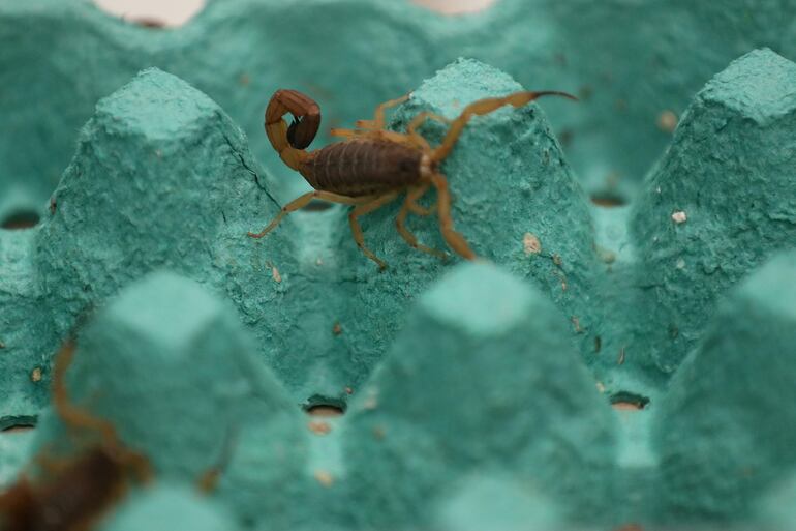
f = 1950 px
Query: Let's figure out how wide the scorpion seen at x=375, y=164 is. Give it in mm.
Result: 22 millimetres.
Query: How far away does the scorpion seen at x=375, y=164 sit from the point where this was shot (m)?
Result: 0.27 metres.
